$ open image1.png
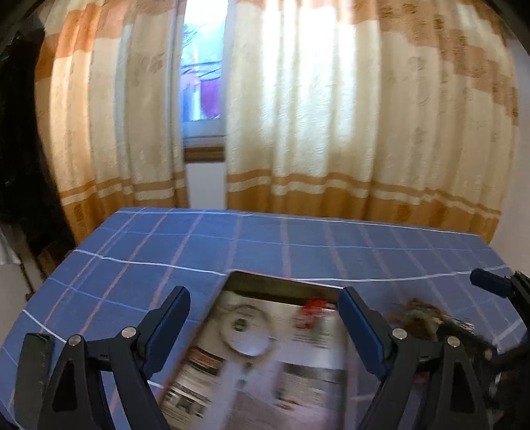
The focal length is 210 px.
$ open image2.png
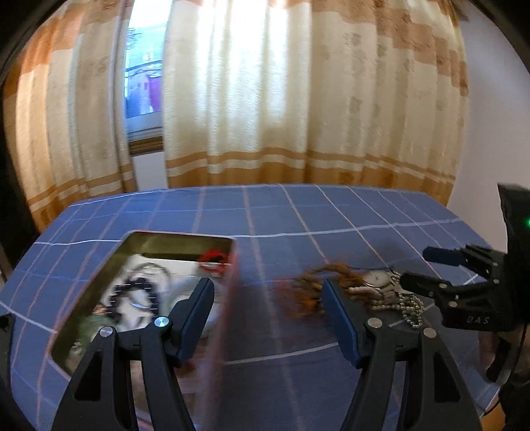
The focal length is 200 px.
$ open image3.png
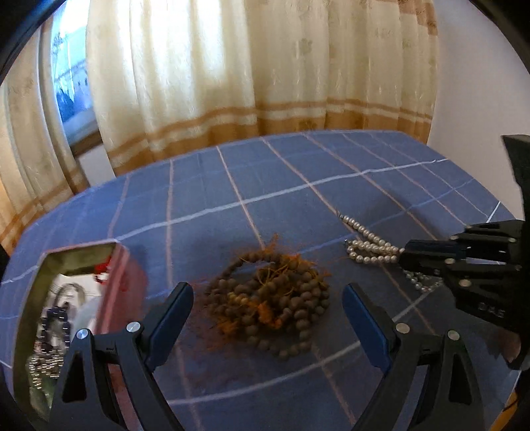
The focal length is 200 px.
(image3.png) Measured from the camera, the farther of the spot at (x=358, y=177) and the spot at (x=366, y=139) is the spot at (x=366, y=139).
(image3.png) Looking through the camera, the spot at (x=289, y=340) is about 11.9cm away.
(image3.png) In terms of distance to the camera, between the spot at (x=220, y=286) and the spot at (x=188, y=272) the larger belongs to the spot at (x=188, y=272).
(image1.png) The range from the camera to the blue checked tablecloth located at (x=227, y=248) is 35.3cm.
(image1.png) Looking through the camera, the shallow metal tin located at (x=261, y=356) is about 18.5cm away.
